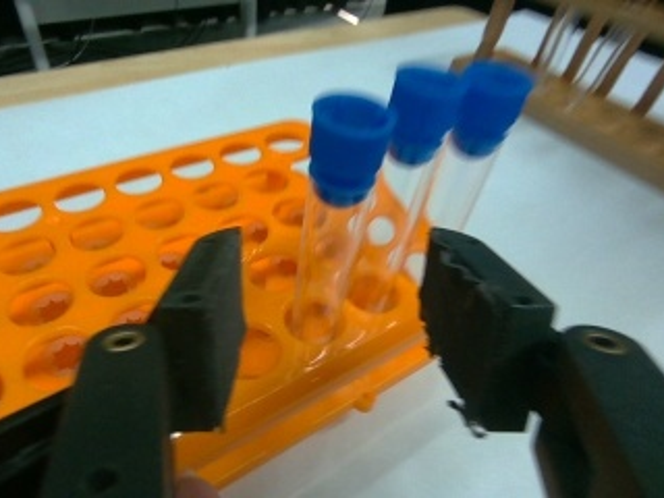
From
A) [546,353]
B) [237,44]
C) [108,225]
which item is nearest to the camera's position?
[546,353]

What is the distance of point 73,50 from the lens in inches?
67.31

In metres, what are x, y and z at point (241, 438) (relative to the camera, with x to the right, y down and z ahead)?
(-0.024, 0.050, 0.117)

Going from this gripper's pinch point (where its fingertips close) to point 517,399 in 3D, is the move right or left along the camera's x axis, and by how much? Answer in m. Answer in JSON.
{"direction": "right", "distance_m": 0.032}

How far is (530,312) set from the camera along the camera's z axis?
72mm

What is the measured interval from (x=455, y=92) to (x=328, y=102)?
2.9 cm

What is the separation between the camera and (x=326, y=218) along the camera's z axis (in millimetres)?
101

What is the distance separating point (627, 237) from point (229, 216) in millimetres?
228

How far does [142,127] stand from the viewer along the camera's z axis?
11.29 inches

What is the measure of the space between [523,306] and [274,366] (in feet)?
0.233

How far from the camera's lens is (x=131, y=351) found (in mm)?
65

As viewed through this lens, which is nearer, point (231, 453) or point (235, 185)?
point (231, 453)

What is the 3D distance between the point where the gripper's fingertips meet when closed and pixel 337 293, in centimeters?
1.0

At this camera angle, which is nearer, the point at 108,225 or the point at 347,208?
the point at 347,208

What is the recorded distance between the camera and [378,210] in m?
0.124

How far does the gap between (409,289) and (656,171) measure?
0.245m

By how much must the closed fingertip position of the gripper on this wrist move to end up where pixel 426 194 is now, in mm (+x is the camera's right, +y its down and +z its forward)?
(25, -22, 8)

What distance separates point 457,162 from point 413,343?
0.189 ft

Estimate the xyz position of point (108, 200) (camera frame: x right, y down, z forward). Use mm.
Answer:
(-83, -18, 161)

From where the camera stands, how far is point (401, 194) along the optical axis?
4.65 inches

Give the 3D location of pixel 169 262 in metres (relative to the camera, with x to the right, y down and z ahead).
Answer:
(-0.055, 0.005, 0.148)

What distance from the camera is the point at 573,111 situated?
345mm

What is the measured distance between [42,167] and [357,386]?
0.220 meters

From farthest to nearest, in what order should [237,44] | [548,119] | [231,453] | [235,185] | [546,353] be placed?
[237,44] > [548,119] > [235,185] > [231,453] > [546,353]

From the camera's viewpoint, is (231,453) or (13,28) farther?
(13,28)

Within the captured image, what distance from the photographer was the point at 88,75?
373 millimetres

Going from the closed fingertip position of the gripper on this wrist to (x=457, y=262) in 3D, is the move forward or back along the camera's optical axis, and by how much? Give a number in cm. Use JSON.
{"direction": "back", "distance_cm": 2.4}
